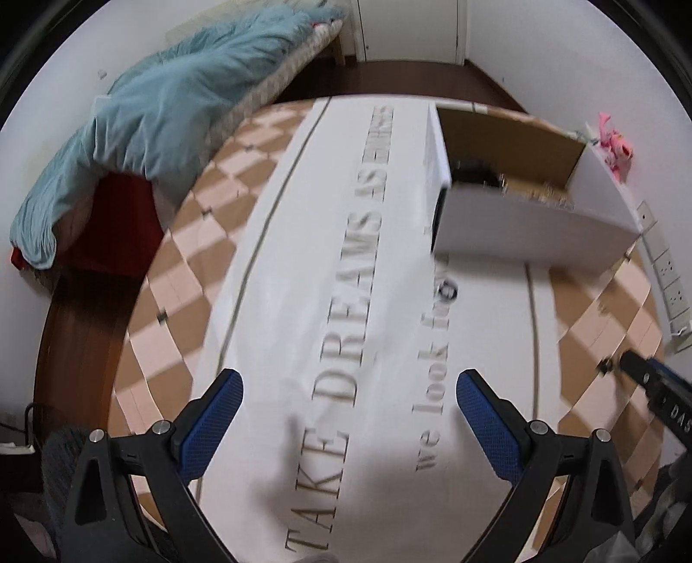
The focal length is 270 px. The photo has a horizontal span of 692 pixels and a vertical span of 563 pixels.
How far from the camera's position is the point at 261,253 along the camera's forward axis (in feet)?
0.707

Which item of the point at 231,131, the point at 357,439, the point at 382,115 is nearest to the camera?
the point at 357,439

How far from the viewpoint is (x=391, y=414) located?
15.0cm

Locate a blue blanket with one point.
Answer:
[143,130]

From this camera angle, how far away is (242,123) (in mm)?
347

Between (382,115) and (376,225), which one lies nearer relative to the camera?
(376,225)

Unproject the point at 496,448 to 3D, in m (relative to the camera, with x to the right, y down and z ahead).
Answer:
(0.051, 0.052, 0.068)

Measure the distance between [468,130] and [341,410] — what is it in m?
0.256

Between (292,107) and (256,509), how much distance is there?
50.0 cm

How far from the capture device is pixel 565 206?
0.383 ft

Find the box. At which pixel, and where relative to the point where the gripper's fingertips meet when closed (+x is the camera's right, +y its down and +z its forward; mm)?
[519,225], offset (114, -79, 13)

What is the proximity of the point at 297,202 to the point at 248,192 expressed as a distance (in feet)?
0.215

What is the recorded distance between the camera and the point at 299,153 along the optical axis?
27.5cm

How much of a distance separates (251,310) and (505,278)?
196 mm

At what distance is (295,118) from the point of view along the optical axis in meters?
0.325

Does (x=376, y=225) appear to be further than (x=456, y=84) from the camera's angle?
No

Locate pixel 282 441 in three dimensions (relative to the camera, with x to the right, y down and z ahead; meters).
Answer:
(-0.042, 0.094, 0.149)

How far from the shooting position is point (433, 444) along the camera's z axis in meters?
0.138

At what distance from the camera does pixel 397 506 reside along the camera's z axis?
0.400 ft
